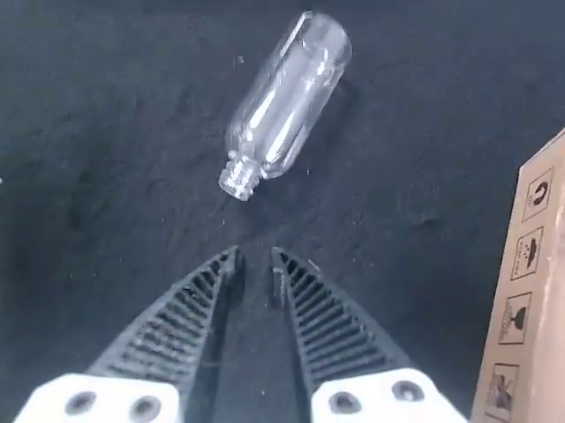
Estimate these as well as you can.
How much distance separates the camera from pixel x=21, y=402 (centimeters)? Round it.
21 cm from the camera.
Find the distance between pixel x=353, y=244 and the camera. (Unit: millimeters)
Close to 224 mm.
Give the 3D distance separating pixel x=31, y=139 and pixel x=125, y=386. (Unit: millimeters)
Best guess: 240 mm.
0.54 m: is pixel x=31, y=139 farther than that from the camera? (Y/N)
N.
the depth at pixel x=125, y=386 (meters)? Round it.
0.08 m from the camera.
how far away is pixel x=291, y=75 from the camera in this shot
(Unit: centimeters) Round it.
About 23 cm.
